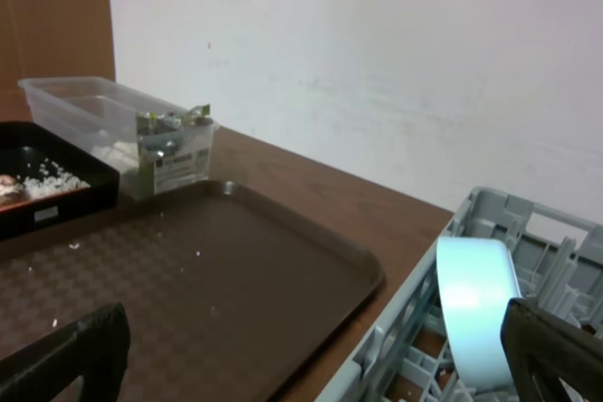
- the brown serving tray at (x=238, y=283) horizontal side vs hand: Left.
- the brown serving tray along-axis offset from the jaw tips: 230 mm.
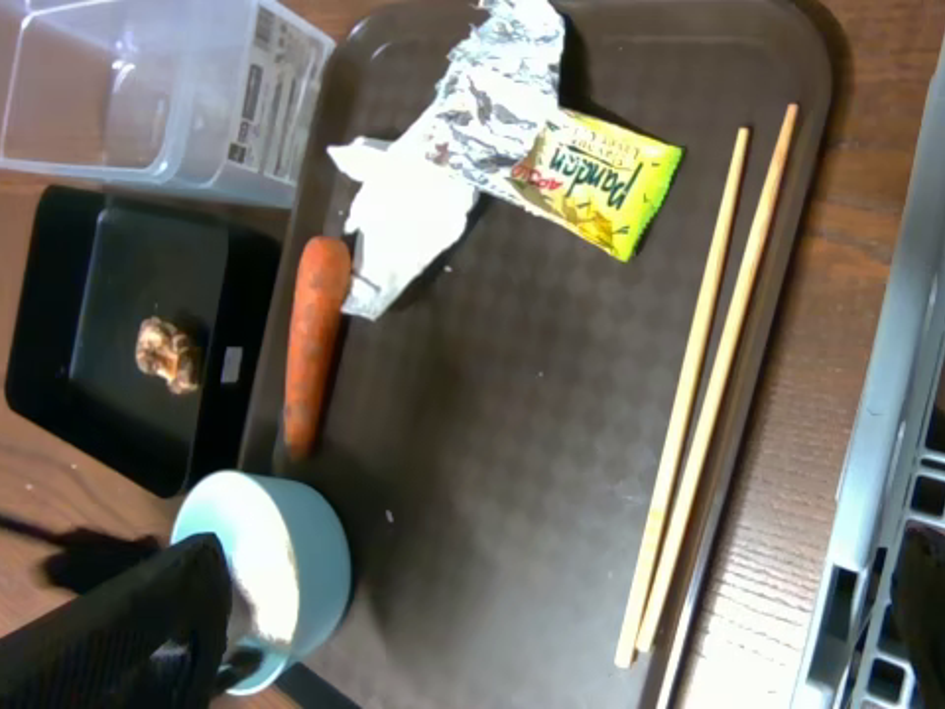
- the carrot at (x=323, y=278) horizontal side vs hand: Left.
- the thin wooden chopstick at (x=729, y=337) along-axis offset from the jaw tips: 173 mm.
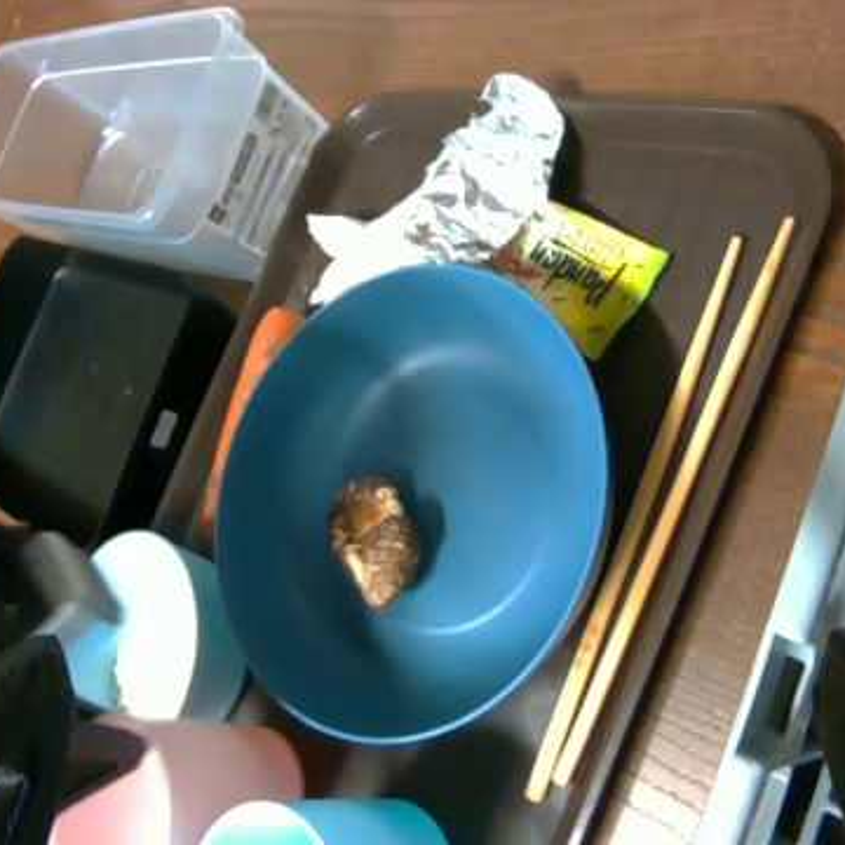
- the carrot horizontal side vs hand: Left.
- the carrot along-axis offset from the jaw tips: 322 mm.
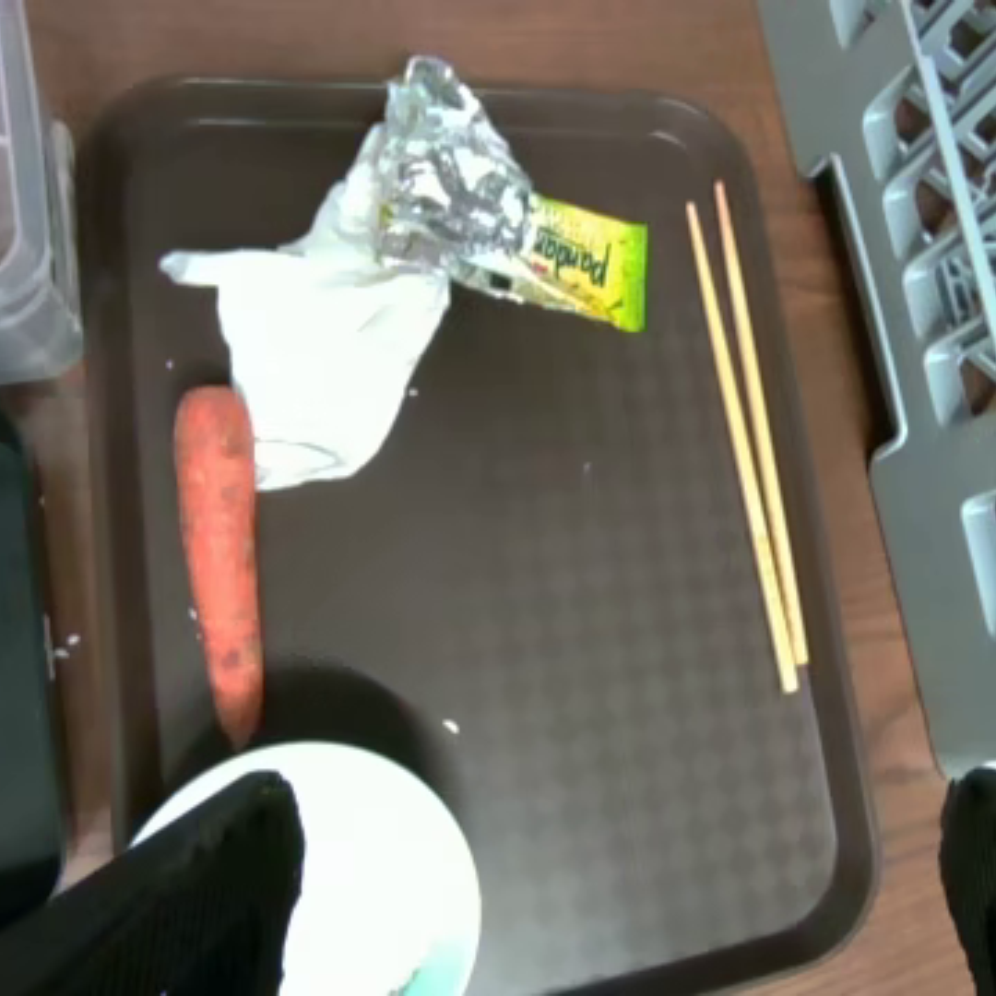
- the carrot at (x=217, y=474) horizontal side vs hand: Left.
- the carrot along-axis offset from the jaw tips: 234 mm.
